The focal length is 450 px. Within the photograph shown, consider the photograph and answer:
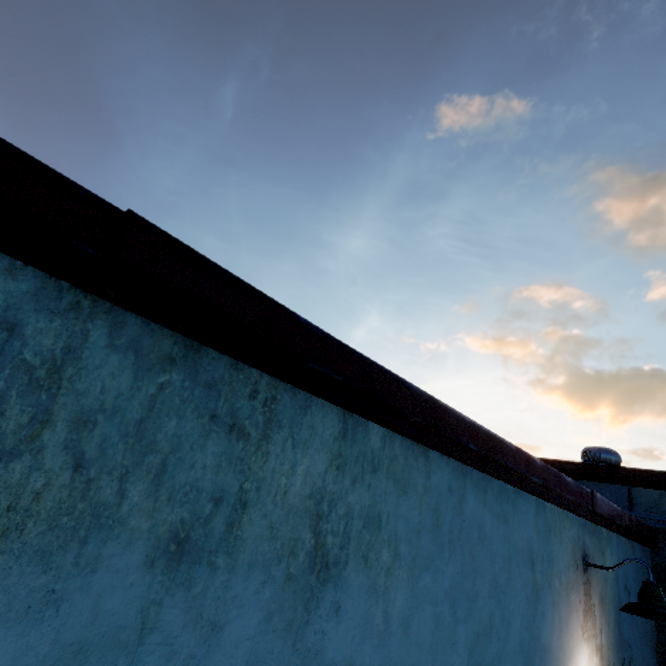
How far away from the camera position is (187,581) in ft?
4.99

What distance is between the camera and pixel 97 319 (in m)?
1.36

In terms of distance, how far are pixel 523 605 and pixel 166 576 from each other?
9.86ft

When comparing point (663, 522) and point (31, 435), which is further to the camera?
point (663, 522)

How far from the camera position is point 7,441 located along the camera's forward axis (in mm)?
1159

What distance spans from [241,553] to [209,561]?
0.14 metres

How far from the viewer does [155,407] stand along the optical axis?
1.48 meters

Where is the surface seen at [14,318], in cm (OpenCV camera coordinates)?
(-88, -4, 119)

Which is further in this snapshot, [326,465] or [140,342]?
[326,465]

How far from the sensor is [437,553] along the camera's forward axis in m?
2.68

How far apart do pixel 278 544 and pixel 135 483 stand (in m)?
0.68

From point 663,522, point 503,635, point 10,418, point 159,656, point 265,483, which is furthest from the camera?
point 663,522

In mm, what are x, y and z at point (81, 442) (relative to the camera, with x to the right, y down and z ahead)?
(-745, 323, 1297)

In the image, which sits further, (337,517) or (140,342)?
(337,517)

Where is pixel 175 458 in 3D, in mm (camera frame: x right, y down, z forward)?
(-541, 424, 1518)

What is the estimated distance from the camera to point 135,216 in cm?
138

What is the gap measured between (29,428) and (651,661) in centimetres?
775

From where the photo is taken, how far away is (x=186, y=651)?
150cm

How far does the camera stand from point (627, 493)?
7165mm

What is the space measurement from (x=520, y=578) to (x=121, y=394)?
331cm

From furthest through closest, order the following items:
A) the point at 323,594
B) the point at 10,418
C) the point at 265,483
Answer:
the point at 323,594, the point at 265,483, the point at 10,418

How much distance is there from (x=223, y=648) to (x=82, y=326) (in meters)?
1.21

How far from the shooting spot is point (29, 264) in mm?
1212
